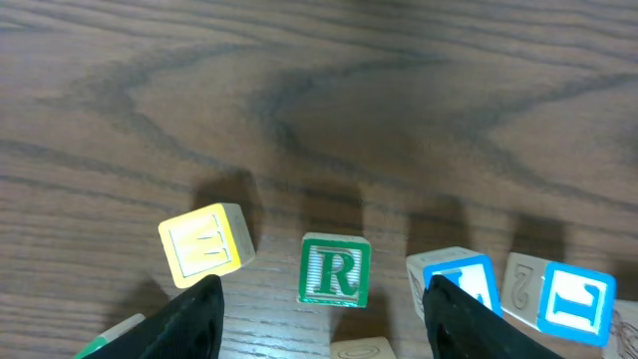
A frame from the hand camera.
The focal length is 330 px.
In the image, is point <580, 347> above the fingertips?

No.

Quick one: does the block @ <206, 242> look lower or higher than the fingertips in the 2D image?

The block @ <206, 242> is higher in the 2D image.

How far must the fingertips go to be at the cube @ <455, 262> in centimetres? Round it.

approx 7 centimeters

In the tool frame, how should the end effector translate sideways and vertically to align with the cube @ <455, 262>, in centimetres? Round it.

The gripper should go 6 centimeters to the right and 2 centimeters down.

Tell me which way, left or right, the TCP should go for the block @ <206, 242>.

Easy: left.

